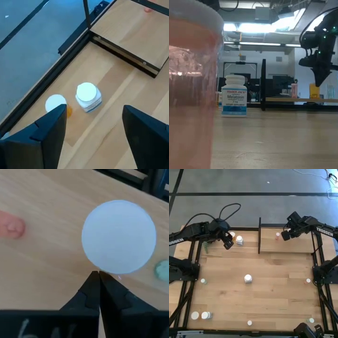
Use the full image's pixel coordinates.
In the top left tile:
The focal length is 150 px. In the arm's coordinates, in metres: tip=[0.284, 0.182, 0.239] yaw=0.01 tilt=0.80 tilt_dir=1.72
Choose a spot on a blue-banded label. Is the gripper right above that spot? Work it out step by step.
Blue-banded label: pixel (93, 105)
Spot straight below the gripper: (102, 142)
Error right in the image ≈ -0.015 m
Error up in the image ≈ 0.071 m
Image right, in the arm's axes = (cos(yaw), sin(yaw)) = (cos(0.01), sin(0.01)) = (1.000, 0.010)
Image up, in the arm's axes = (-sin(yaw), cos(yaw)) = (-0.010, 1.000)
Move = error right × image right + error up × image up = -0.015 × (1.000, 0.010) + 0.071 × (-0.010, 1.000) = (-0.016, 0.071) m
New position = tip + move = (0.284, 0.182) + (-0.016, 0.071) = (0.268, 0.253) m
Length of the move = √((-0.016)² + 0.071²) = 0.073 m
Lined up (within 0.02 m)? 0.073 ≥ 0.02, so no
